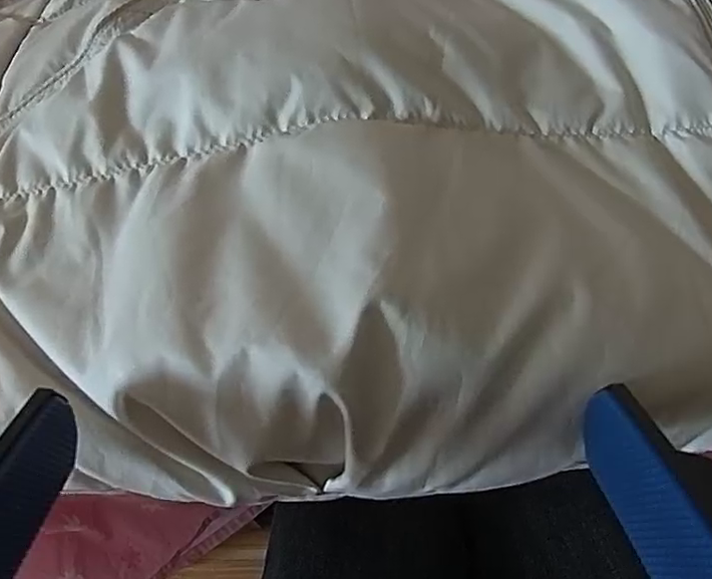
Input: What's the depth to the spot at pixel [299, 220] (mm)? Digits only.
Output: 144
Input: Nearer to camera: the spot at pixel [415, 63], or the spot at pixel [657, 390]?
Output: spot at pixel [657, 390]
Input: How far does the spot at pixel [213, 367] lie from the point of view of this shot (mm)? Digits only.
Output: 133
